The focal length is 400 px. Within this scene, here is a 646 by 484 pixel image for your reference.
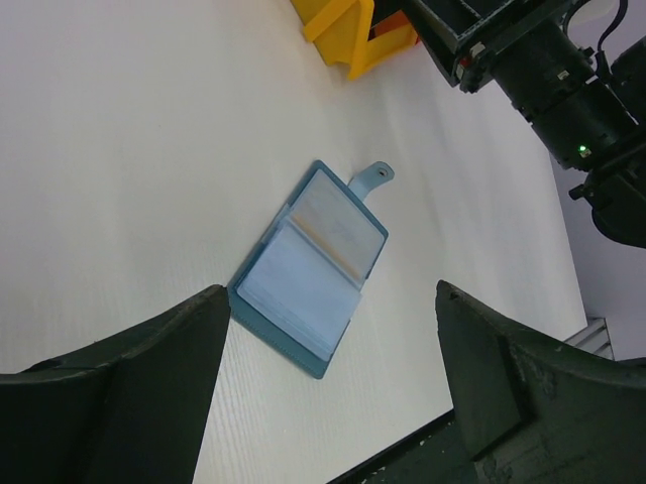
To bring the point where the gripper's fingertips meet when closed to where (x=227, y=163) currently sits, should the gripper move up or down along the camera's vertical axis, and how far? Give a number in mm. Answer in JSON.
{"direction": "up", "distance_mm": 78}

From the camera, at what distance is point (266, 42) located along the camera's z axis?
1.118ft

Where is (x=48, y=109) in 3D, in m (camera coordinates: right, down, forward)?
(-0.165, -0.079, 0.230)

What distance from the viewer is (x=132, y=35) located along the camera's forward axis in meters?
0.27

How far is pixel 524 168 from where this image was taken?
2.023 ft

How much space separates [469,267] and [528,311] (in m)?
0.15

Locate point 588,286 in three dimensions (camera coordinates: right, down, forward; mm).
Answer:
(481, 81, 720)

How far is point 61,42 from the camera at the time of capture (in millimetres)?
240

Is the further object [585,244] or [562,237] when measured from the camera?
[585,244]

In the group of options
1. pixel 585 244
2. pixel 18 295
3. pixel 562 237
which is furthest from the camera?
pixel 585 244

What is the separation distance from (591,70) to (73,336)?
0.39 metres

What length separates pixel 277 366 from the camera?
291mm

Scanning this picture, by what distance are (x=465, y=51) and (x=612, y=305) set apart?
617 mm

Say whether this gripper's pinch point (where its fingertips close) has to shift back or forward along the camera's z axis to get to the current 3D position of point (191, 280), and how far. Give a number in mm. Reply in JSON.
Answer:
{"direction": "forward", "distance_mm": 115}

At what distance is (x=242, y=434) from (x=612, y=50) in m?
0.81

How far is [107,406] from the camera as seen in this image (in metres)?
0.07

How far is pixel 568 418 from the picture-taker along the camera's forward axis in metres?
0.06

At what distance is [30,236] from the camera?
0.21m

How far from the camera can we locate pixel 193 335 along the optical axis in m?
0.11

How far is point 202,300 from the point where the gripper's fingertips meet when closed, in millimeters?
48

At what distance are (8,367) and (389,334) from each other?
0.915ft

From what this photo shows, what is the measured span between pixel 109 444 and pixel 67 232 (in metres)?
0.19

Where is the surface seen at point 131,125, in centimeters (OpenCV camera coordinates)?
(-12.9, -7.7, 25.7)

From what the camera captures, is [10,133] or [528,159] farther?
[528,159]

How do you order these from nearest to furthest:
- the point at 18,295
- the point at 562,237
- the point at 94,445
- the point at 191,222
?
the point at 94,445, the point at 18,295, the point at 191,222, the point at 562,237

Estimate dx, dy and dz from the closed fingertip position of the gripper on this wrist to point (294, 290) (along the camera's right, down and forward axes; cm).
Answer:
(-2.7, 1.8, 15.5)

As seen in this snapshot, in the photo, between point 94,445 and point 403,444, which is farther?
point 403,444
